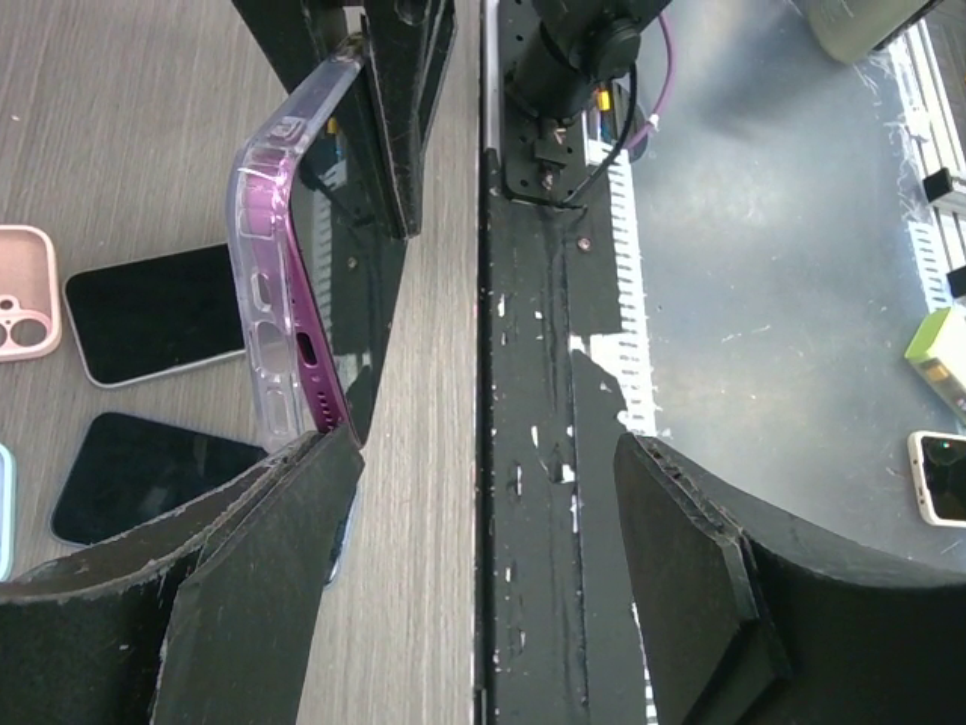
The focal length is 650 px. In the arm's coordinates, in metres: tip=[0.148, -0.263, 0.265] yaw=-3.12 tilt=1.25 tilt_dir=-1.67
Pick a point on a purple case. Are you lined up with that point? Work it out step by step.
Purple case: at (287, 346)
Going straight down, the gripper lands at: (336, 542)
Error right in the picture ≈ -0.044 m
Error up in the picture ≈ 0.014 m
Picture right, in the arm's axes = (cos(yaw), sin(yaw)) = (cos(-3.12), sin(-3.12)) = (-1.000, -0.022)
Picture up, in the arm's axes = (-sin(yaw), cos(yaw)) = (0.022, -1.000)
Move = error right × picture right + error up × picture up = -0.044 × (-1.000, -0.022) + 0.014 × (0.022, -1.000) = (0.044, -0.013) m
Target = tip + move = (0.148, -0.263) + (0.044, -0.013) = (0.192, -0.276) m
Distance to move = √(0.044² + (-0.013)²) = 0.046 m
Lined up (within 0.02 m)? 0.046 ≥ 0.02, so no
